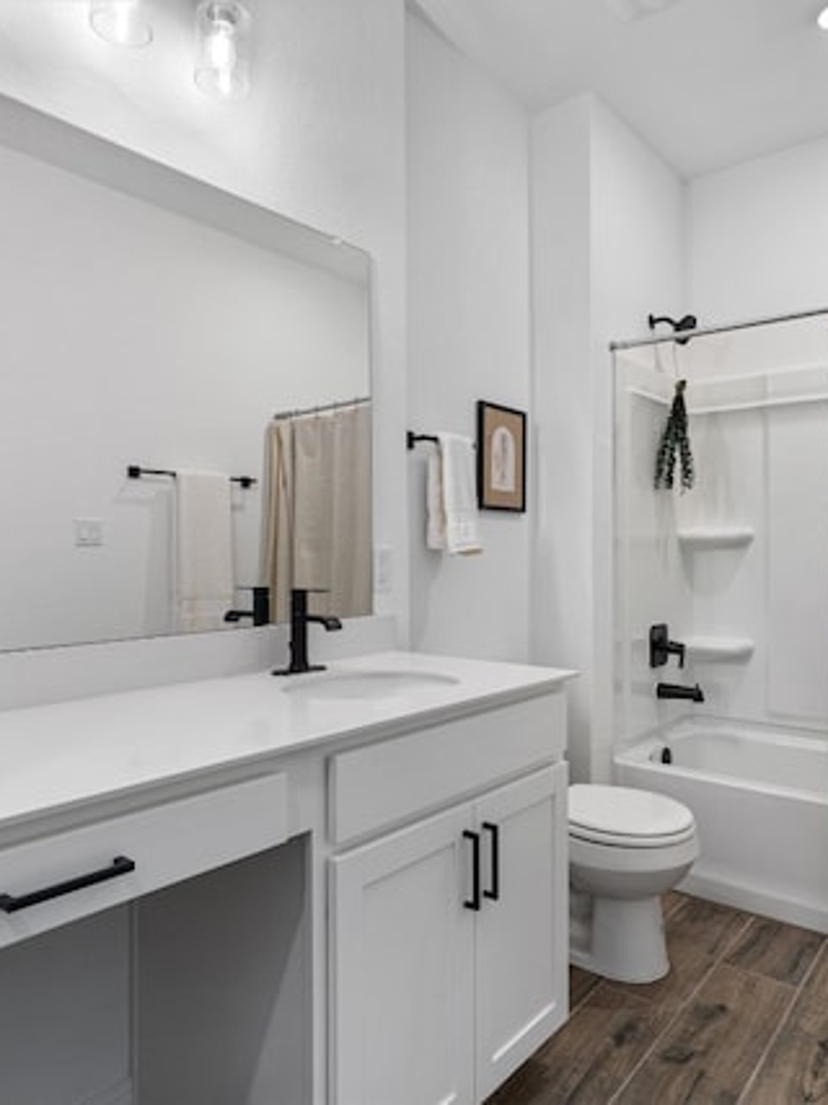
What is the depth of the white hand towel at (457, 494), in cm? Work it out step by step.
Opposite edges: (454, 434), (454, 554)
Real size ≈ 33.8 cm
Size in pixels = 554 − 434 = 120 px
Focal length ≈ 770 px
Depth = focal length × real size ÷ size in pixels = 770 × 33.8 ÷ 120 = 216.9 cm
